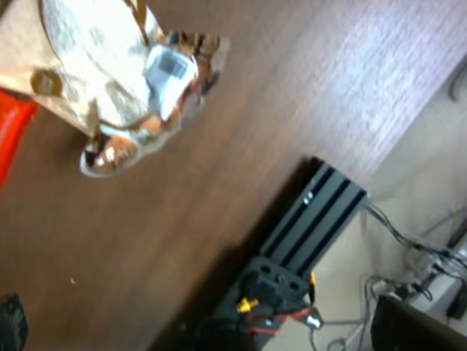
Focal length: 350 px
(1) How far does the arm still need to advance before the fingertips are even with the soft bag at 105,53 in cm? A rough figure will do. Format: JSON
Solution: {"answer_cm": 21}
(2) Sideways adjustment for the soft bag at 105,53 in cm? A rough figure will do. Format: JSON Count right as positive.
Solution: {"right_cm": -7}
(3) From the wrist camera's point of view, how high or low is the soft bag at 105,53 relative to the gripper's aim in cm? A rough figure will do. Format: JSON Count down as positive.
Solution: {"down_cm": -5}
